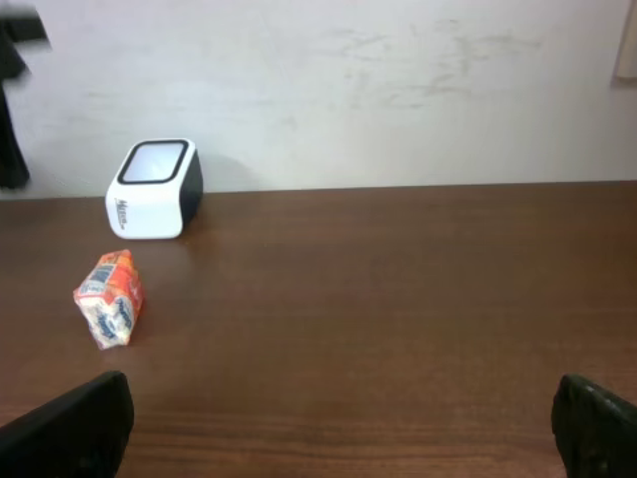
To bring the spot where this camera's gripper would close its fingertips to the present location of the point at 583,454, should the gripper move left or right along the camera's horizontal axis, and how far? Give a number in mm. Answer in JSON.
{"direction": "right", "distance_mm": 47}

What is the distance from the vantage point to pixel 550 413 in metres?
0.276

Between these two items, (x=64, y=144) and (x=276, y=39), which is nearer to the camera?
(x=276, y=39)

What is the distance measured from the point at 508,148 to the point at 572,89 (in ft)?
0.344

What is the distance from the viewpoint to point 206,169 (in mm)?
641

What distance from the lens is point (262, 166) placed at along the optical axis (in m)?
0.633

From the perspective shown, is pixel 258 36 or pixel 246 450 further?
pixel 258 36

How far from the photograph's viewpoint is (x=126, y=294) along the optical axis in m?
0.368

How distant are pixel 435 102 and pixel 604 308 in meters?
0.331

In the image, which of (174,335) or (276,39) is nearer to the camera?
(174,335)

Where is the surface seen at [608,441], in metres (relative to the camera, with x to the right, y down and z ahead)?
(0.052, 0.036, 0.073)

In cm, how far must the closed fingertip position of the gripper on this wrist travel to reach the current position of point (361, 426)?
20.8

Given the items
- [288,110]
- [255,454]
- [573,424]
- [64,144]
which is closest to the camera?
[573,424]

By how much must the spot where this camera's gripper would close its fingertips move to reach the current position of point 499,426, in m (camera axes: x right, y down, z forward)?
(0.113, 0.087, 0.177)

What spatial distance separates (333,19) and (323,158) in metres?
0.180

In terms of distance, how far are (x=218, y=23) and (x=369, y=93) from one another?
0.690 ft

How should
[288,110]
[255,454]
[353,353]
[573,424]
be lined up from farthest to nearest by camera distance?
[288,110] → [353,353] → [255,454] → [573,424]

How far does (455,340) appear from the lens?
1.127 feet

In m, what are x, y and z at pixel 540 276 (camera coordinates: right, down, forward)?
(0.217, 0.037, 0.408)

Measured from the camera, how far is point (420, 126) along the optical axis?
0.584 m

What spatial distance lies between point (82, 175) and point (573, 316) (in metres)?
0.670

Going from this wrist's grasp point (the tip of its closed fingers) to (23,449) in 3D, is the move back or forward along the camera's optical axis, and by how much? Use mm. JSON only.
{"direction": "back", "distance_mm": 28}

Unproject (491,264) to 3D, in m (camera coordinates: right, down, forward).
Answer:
(0.178, 0.026, 0.433)

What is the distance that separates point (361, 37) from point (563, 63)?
25.8 cm

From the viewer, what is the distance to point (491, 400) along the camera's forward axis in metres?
0.290

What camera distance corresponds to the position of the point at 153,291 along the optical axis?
43.7 cm

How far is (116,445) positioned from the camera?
0.300 ft
